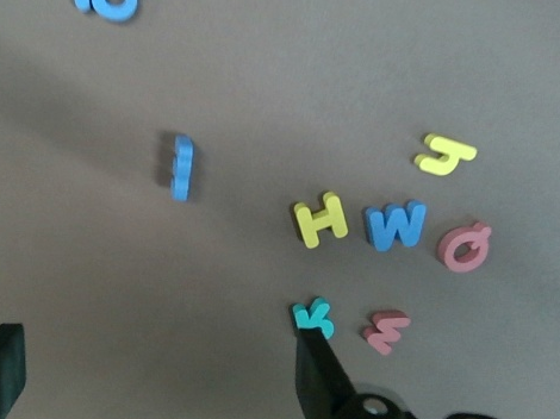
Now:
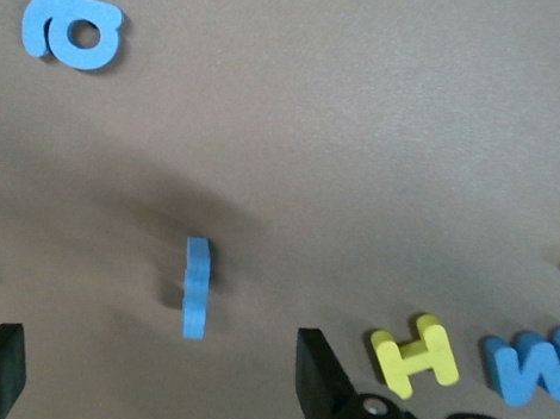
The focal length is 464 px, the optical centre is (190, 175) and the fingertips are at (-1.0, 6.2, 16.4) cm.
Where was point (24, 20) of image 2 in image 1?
out of view
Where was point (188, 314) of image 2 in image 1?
[177, 184]
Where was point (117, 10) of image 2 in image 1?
out of view
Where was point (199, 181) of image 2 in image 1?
[185, 98]
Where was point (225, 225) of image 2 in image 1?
[202, 128]
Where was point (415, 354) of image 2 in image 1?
[320, 216]
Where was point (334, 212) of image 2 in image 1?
[272, 121]
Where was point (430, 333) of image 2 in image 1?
[330, 202]
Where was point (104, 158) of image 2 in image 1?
[122, 82]
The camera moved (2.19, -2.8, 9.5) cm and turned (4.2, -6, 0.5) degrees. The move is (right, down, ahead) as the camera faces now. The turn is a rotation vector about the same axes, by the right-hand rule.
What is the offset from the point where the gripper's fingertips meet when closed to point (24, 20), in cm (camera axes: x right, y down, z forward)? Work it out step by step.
Match in image 1: out of view, so can't triangulate
Estimated depth ≈ 15.6 cm
Right of the camera = (x - centre x) * depth / focal length = (24 - 190) * 15.6 / 464 = -5.6 cm
Down from the camera = (y - centre y) * depth / focal length = (20 - 175) * 15.6 / 464 = -5.2 cm
Offset = (right, down, depth) - fingertips = (-5.6, -5.2, 15.6) - (-1.0, 6.2, 16.4) = (-4.6, -11.4, -0.8) cm
Would the fingertips close on that exact spot? no
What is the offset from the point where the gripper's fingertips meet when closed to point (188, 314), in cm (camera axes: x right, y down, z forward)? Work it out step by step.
Match in image 1: (177, 184)
Lens distortion: small
Without the rotation = (177, 184) rotated by (-4.2, 6, -0.5) degrees = (226, 218)
Parallax in y = 218 - 314 = -96 px
Pixels from centre = 218 - 175 = 43 px
Depth = (focal length * move down - pixels from centre * move ahead) / parallax = (464 * (-2.8) - 43 * 9.5) / (-96) = (-1299.2 - 408.5) / (-96) = -1707.7 / (-96) = 17.8 cm
Right of the camera = (x - centre x) * depth / focal length = (188 - 190) * 17.8 / 464 = -0.1 cm
Down from the camera = (y - centre y) * depth / focal length = (314 - 175) * 17.8 / 464 = 5.3 cm
Offset = (right, down, depth) - fingertips = (-0.1, 5.3, 17.8) - (-1.0, 6.2, 16.4) = (0.9, -0.9, 1.4) cm
Would the fingertips close on that exact spot? maybe
